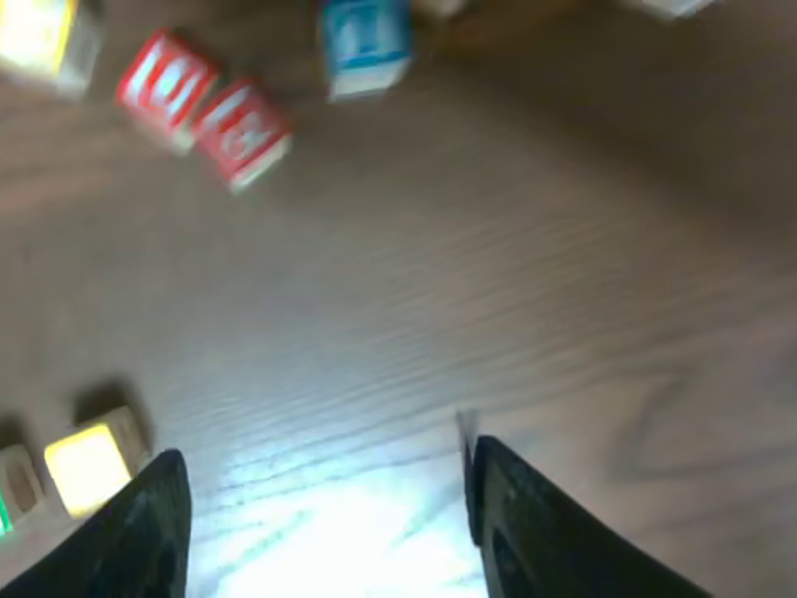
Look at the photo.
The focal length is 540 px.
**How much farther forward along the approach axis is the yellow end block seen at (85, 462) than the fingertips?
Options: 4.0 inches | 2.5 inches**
4.0 inches

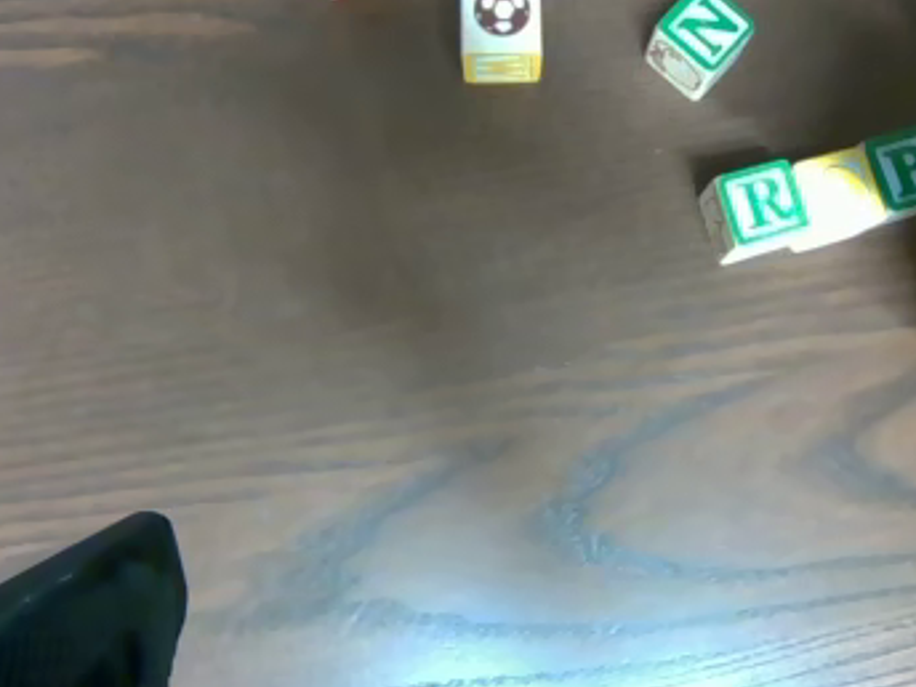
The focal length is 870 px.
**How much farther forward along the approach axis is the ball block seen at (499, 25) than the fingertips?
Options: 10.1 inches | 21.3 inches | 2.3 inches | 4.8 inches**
10.1 inches

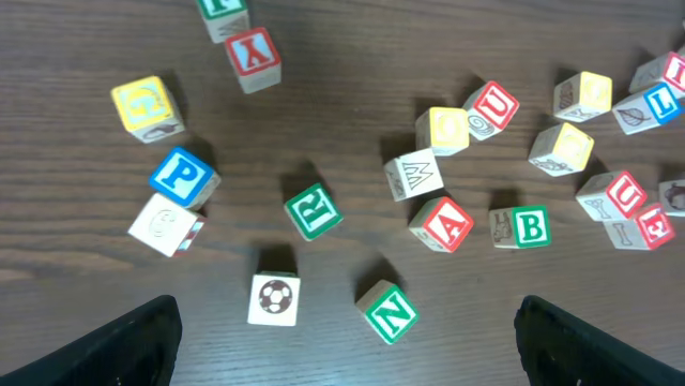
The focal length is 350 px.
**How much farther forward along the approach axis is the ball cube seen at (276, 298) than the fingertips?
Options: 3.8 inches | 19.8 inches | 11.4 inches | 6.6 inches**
3.8 inches

